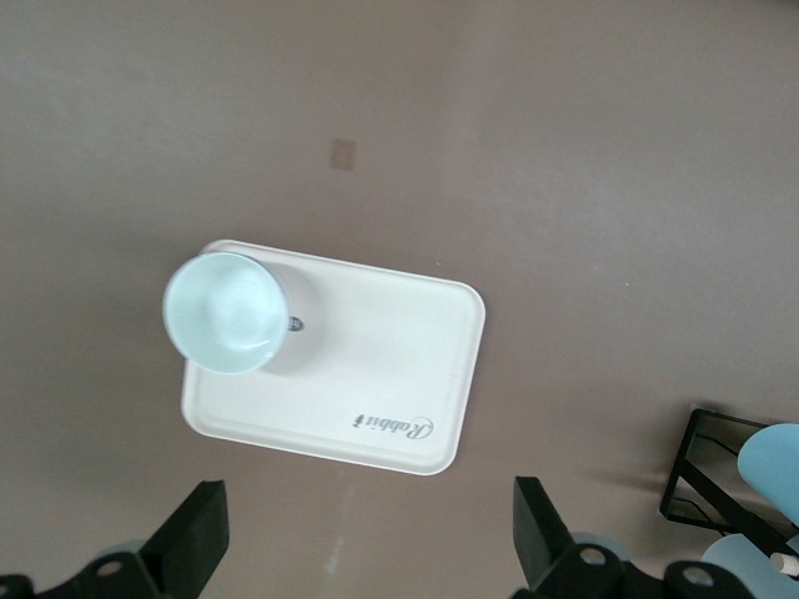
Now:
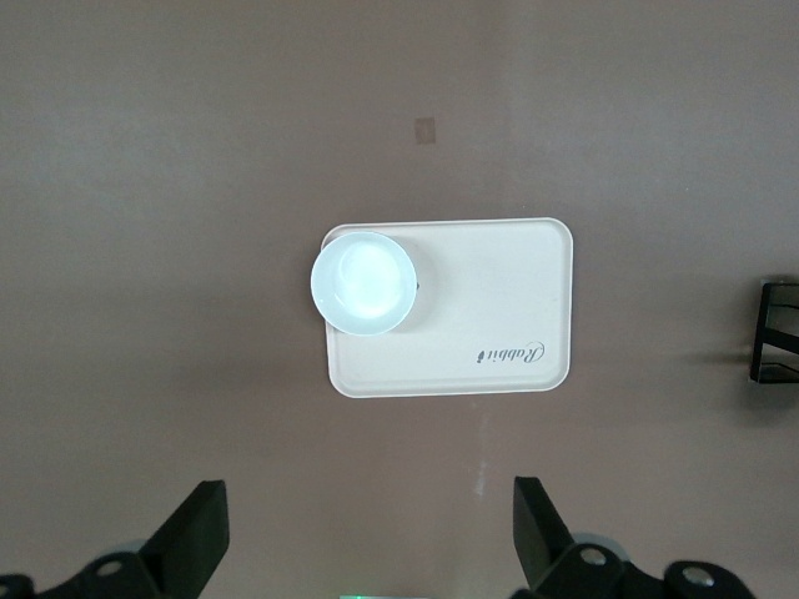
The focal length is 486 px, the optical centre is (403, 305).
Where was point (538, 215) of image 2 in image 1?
[453, 277]
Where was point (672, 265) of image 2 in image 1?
[594, 365]
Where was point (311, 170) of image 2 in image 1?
[205, 170]
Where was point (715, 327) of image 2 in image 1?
[631, 445]
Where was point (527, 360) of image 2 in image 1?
[411, 435]
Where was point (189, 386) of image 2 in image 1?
[22, 381]
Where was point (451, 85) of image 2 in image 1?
[381, 109]
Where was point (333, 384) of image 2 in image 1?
[185, 416]
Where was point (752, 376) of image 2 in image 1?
[661, 508]
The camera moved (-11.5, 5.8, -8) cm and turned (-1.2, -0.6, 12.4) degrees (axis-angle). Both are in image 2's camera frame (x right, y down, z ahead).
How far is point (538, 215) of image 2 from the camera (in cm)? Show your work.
In image 1: (453, 277)
Lens distortion: small
With the camera's turn undone = (453, 277) rotated by (1.2, 0.6, -12.4) degrees = (450, 256)
Parallax in x = 450 - 538 = -88 px
Pixels from centre = 450 - 403 = 47 px
Depth = (focal length * move right - pixels from centre * move ahead) / parallax = (486 * (-11.5) - 47 * (-8)) / (-88) = (-5589 - (-376)) / (-88) = -5213 / (-88) = 59.2 cm
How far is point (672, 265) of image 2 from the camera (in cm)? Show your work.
In image 1: (594, 365)
Lens distortion: small
With the camera's turn undone = (594, 365) rotated by (1.2, 0.6, -12.4) degrees = (607, 312)
Parallax in x = 607 - 672 = -65 px
Pixels from centre = 607 - 403 = 204 px
Depth = (focal length * move right - pixels from centre * move ahead) / parallax = (486 * (-11.5) - 204 * (-8)) / (-65) = (-5589 - (-1632)) / (-65) = -3957 / (-65) = 60.9 cm
